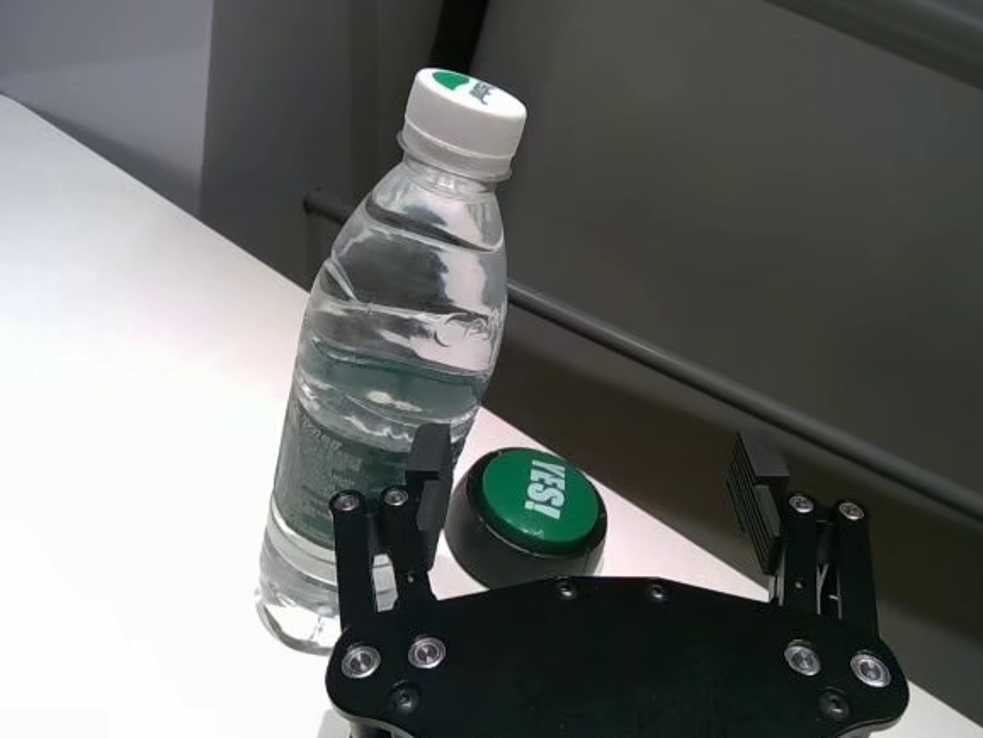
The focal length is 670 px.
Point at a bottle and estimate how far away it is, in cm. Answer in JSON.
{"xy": [381, 391], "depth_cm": 19.5}
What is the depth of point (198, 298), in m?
0.43
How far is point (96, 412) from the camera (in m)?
0.33
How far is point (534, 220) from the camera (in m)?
0.83
